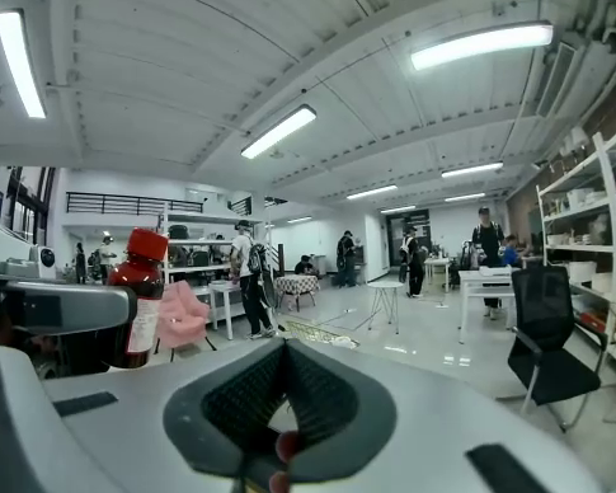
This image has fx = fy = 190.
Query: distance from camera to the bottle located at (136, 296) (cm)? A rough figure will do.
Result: It's 10 centimetres away.
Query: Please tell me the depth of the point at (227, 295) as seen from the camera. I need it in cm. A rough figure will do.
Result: Maybe 245 centimetres.
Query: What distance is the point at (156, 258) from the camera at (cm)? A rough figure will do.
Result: It's roughly 12 centimetres from the lens.
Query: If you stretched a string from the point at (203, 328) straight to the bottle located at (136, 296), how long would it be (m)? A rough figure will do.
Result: About 2.39 metres, straight-line.
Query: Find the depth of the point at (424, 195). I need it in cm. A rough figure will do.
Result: Somewhere near 519 centimetres.
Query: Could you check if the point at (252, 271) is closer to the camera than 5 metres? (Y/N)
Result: Y
